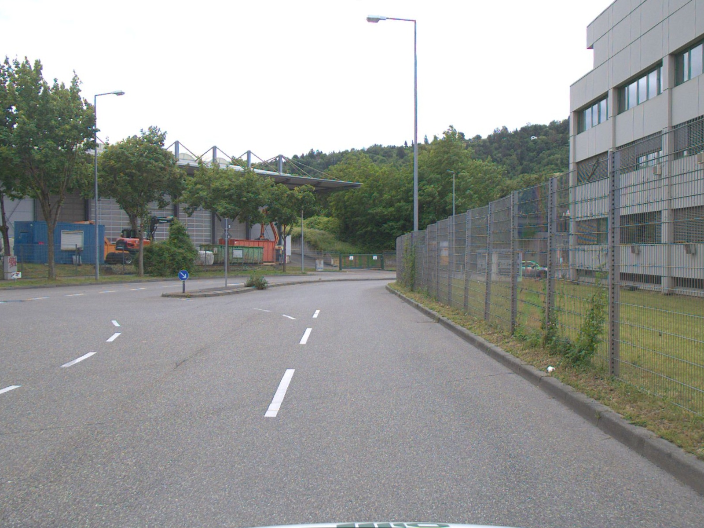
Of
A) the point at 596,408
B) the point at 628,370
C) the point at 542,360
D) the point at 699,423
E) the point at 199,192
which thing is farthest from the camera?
the point at 199,192

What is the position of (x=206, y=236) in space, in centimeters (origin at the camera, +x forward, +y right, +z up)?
(7918, -1624, 290)

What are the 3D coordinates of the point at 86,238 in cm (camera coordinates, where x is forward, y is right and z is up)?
(5467, -2039, 190)

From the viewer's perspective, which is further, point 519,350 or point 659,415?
point 519,350

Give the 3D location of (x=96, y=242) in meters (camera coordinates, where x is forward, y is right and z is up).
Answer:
(55.41, -19.87, 1.61)

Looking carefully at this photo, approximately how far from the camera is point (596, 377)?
26.5 ft

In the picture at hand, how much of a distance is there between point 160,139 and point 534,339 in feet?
140

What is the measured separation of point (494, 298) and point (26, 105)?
33.6 m

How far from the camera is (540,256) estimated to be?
1116 centimetres

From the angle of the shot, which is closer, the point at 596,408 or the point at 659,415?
the point at 659,415

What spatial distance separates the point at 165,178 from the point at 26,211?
22341 mm

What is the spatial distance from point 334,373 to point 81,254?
160ft

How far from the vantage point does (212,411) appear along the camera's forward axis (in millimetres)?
7115

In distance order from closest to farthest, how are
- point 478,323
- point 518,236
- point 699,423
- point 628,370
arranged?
point 699,423
point 628,370
point 518,236
point 478,323

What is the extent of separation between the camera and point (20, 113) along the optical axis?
3660 centimetres

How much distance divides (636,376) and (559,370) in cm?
104

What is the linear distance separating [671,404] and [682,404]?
0.12 meters

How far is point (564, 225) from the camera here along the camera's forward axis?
9955 mm

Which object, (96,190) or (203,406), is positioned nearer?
(203,406)

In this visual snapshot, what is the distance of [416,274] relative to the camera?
29.7 metres

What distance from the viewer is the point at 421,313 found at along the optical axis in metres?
20.0

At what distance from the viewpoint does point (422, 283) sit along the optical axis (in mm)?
28400

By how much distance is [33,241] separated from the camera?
51289 millimetres
